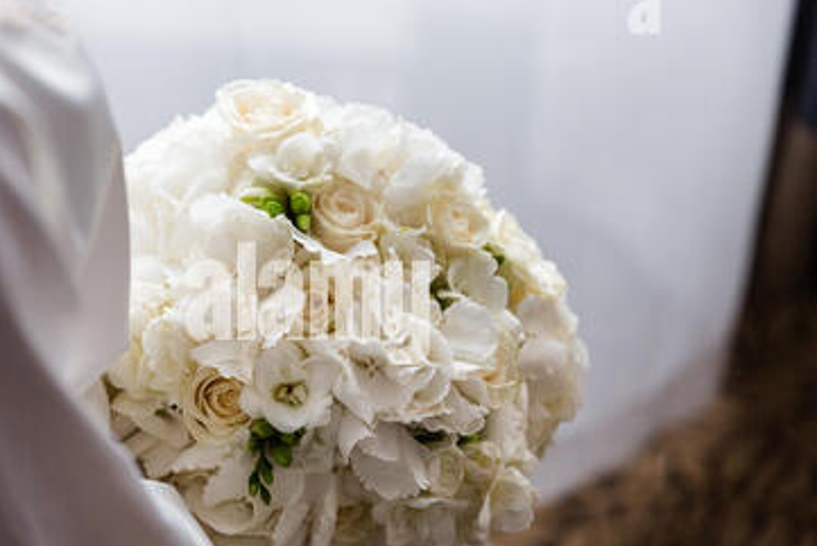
the cream colored flower at (265, 109) camera range: 70.8 centimeters.
the point at (422, 542) vs the point at (91, 492) nearer: The point at (91, 492).
the bridal bouquet at (336, 345) range from camera: 65.1 centimeters.
camera-to-point at (184, 7) distance: 93.8 centimeters.
measured depth of the point at (440, 293): 69.2 centimeters.
